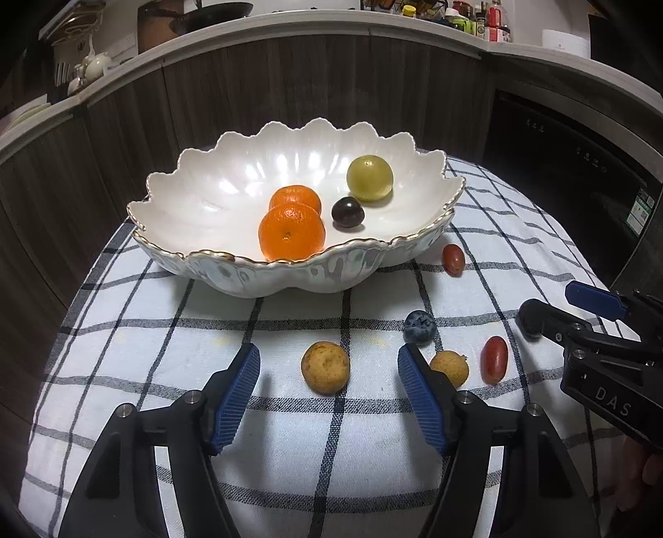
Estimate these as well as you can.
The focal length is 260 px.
Q: As seen in the photo, which lies farther from the camera: the dark cherry near [347, 212] or the scalloped white bowl near [265, 272]?
A: the dark cherry
Q: Checking: how far is the tan longan near [325, 366] from the dark cherry near [347, 212] in m?
A: about 0.131 metres
Q: Report the depth value at pixel [417, 320]. (Unit: m)
A: about 0.144 metres
Q: How far from pixel [448, 202] is the oblong red fruit near [494, 359] in m?
A: about 0.106 metres
Q: Checking: how far is the pale green fruit near [369, 177] from my camera right now in m?
A: about 0.222 metres
Q: Which of the tan longan near [325, 366] or the blueberry near [419, 326] is the shorter distance from the camera?
A: the tan longan
